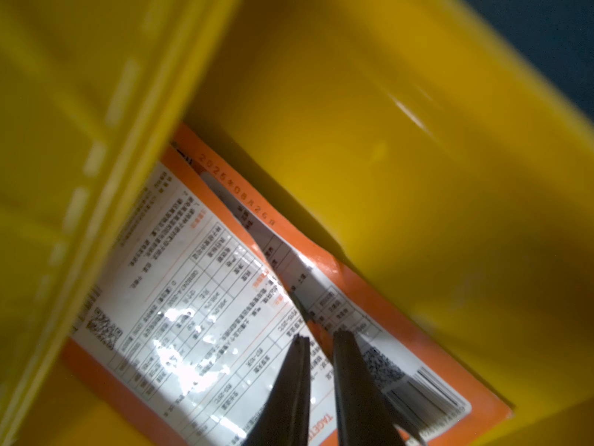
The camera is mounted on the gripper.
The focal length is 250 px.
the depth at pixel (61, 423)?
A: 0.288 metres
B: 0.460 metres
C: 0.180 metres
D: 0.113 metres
D: 0.113 metres
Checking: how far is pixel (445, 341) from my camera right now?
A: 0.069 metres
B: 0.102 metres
B: 0.102 metres
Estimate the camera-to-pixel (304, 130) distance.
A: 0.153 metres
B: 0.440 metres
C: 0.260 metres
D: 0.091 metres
D: 0.091 metres
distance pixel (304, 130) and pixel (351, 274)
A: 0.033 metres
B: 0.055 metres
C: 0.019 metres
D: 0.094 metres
B: 0.055 metres
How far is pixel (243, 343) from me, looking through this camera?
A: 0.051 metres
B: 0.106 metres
B: 0.106 metres
